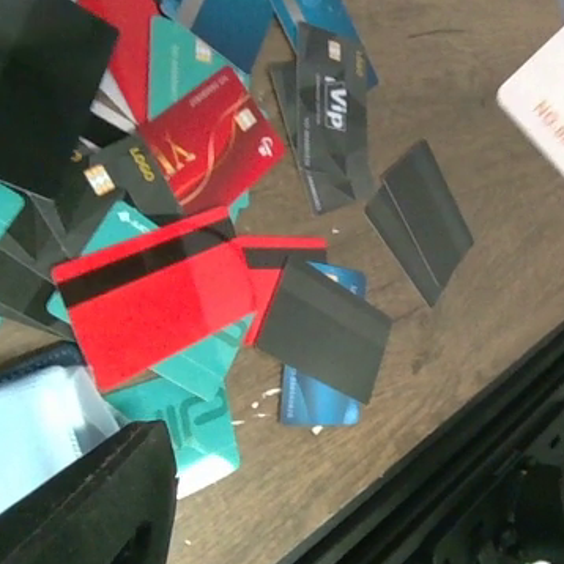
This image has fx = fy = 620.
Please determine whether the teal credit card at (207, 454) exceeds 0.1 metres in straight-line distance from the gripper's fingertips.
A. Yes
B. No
A.
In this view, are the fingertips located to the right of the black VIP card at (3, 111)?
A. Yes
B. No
A.
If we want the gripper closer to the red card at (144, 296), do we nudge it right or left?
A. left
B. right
A.
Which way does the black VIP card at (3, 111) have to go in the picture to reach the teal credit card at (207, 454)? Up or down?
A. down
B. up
A.
